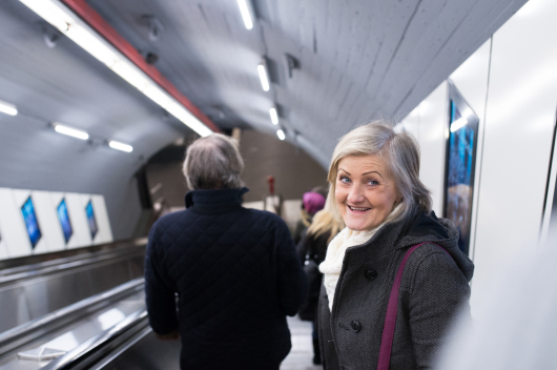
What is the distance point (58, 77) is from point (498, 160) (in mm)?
6877

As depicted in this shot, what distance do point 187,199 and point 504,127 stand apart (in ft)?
5.52

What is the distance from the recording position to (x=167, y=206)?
13.3m

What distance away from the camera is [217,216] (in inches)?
73.9

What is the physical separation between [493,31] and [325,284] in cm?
175

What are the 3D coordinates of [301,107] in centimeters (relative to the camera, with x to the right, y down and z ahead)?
(49, -167, 728)

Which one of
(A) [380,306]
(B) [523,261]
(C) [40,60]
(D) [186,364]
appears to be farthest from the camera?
(C) [40,60]

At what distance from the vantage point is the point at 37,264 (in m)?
6.17

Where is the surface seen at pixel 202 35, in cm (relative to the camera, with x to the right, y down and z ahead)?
(-122, -240, 543)

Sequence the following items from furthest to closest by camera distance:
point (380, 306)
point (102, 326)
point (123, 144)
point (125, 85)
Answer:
point (123, 144)
point (125, 85)
point (102, 326)
point (380, 306)

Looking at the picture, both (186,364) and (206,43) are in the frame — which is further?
(206,43)

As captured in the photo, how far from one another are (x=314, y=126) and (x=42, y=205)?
6159 millimetres

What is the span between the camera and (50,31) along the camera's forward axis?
16.2 ft

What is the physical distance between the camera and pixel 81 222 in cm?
870

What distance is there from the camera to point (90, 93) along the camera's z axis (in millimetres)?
7133

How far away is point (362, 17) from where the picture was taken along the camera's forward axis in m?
2.90

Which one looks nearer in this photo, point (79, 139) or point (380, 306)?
point (380, 306)

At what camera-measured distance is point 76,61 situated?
6041 millimetres

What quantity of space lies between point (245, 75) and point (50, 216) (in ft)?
17.0

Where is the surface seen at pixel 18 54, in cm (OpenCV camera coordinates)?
(-378, -190, 500)

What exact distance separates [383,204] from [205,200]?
3.49ft

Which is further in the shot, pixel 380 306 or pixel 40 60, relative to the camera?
pixel 40 60

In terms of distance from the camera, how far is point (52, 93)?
6.26 meters
